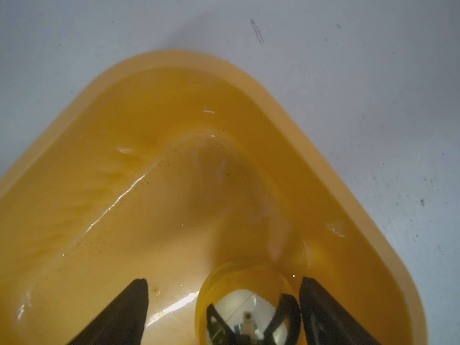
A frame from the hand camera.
### Measure the sideways offset of the shallow yellow plastic tray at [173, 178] from the jaws. Give it in centimeters. Use a full sentence.
For the fingers to line up with the shallow yellow plastic tray, the hand should shift 2.9 cm to the left.

### In the direction the gripper is pointing, how far off is the shallow yellow plastic tray in centimeters? Use a full sentence.
The approach depth from the fingertips to the shallow yellow plastic tray is about 5.9 cm.

### Looking at the wrist camera feed, what's the up/down separation between the shallow yellow plastic tray and the gripper's pointing line in centimeters? Use a full sentence.
The vertical component of the shallow yellow plastic tray's offset from the gripper axis, in the wrist image, is 2.6 cm up.

